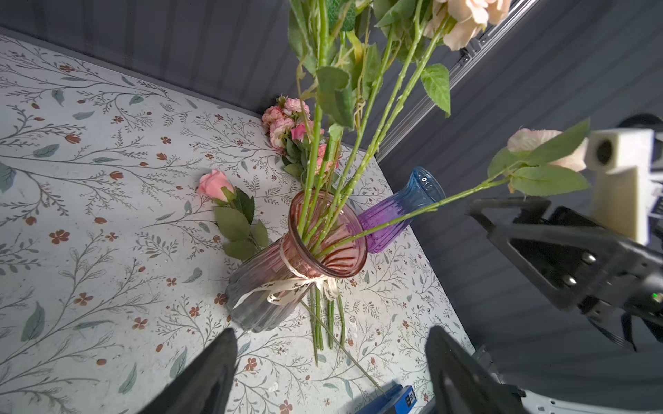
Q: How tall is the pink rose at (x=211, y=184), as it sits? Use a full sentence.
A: As it sits, the pink rose at (x=211, y=184) is 4.8cm tall.
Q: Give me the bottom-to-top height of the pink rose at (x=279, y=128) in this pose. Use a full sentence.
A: In this pose, the height of the pink rose at (x=279, y=128) is 6.8cm.
